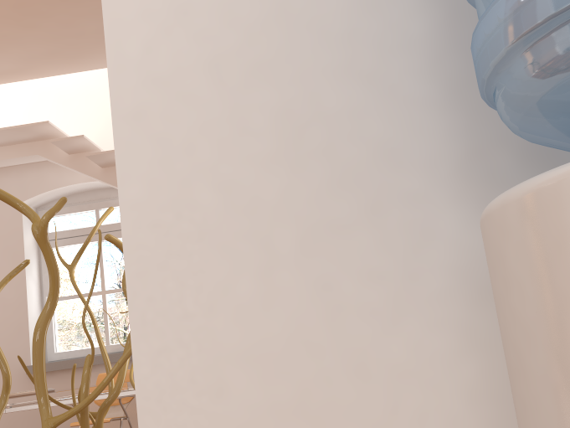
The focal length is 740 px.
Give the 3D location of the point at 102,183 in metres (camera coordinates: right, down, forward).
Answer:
(-1.87, -0.31, 7.67)

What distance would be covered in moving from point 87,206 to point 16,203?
274 inches

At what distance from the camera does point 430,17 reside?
32.6 inches

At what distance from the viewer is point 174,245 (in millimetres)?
808

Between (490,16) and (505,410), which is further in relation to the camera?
(505,410)

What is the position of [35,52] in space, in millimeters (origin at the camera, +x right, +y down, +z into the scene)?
(-1994, -1293, 5940)

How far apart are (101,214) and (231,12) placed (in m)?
9.12

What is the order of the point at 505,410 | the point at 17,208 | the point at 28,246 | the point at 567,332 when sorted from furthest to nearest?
the point at 28,246 → the point at 17,208 → the point at 505,410 → the point at 567,332

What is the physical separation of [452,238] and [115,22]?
0.46 m

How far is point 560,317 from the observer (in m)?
0.44

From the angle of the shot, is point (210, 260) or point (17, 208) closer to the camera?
point (210, 260)

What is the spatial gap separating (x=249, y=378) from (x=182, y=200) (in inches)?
8.0

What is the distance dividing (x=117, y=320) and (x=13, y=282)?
85.0 inches

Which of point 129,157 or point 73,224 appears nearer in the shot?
point 129,157

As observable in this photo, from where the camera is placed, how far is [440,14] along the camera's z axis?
2.71ft

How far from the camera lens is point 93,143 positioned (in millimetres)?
6687

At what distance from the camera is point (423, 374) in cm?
76

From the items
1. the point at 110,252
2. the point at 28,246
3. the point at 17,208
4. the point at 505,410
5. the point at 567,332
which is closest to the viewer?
the point at 567,332

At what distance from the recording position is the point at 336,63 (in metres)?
0.83

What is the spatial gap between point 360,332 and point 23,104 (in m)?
7.63

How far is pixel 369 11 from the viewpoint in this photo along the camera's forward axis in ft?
2.74

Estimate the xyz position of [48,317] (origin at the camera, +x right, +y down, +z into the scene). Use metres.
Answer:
(-0.33, 0.14, 1.05)

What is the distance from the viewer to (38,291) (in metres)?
7.69
